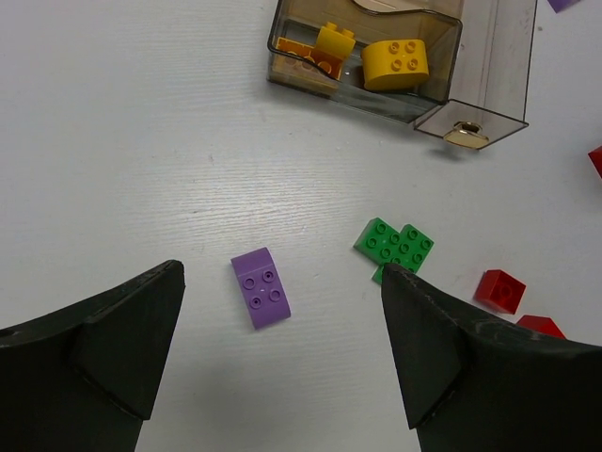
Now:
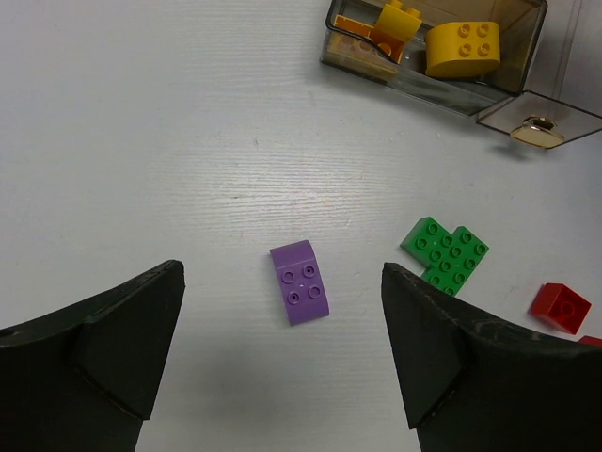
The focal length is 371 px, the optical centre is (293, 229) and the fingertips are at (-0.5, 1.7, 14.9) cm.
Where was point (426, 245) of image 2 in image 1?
[376, 244]
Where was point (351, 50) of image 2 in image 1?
[294, 69]
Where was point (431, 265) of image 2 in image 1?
[383, 262]
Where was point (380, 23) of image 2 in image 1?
[319, 43]
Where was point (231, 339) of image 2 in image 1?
[199, 348]
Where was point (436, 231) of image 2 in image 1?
[385, 230]
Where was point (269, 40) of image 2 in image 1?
[217, 62]
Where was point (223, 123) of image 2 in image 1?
[178, 142]
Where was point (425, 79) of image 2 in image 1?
[364, 93]
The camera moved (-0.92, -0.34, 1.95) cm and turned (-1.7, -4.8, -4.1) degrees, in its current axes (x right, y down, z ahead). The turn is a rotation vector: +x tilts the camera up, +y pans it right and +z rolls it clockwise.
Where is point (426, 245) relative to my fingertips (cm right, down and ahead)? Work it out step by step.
In image 1: (376, 244)
Lens distortion: small
Without the rotation = (376, 244) rotated by (1.7, 4.8, 4.1) degrees = (408, 240)
Parallax in x = 408 - 426 = -18 px
Pixels from centre = 408 - 293 = 115 px
Depth = (focal length × move right - pixels from centre × move ahead) / parallax = (371 × (-0.92) - 115 × 1.95) / (-18) = (-341.32 - 224.25) / (-18) = -565.57 / (-18) = 31.4 cm
Right of the camera = (x - centre x) × depth / focal length = (426 - 293) × 31.4 / 371 = 11.3 cm
Down from the camera = (y - centre y) × depth / focal length = (245 - 229) × 31.4 / 371 = 1.4 cm
From the fingertips = (right, down, depth) - fingertips = (11.3, 1.4, 31.4) - (-0.5, 1.7, 14.9) = (11.8, -0.3, 16.5) cm
Is that point where the fingertips would close? no
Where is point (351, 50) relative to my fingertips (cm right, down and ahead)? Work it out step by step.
In image 1: (294, 69)
Lens distortion: small
Without the rotation = (294, 69) rotated by (1.7, 4.8, 4.1) degrees = (337, 57)
Parallax in x = 337 - 351 = -14 px
Pixels from centre = 337 - 293 = 44 px
Depth = (focal length × move right - pixels from centre × move ahead) / parallax = (371 × (-0.92) - 44 × 1.95) / (-14) = (-341.32 - 85.8) / (-14) = -427.12 / (-14) = 30.5 cm
Right of the camera ≈ 4.8 cm
Down from the camera ≈ -14.9 cm
From the fingertips = (right, down, depth) - fingertips = (4.8, -14.9, 30.5) - (-0.5, 1.7, 14.9) = (5.3, -16.6, 15.6) cm
Is that point where the fingertips would close? no
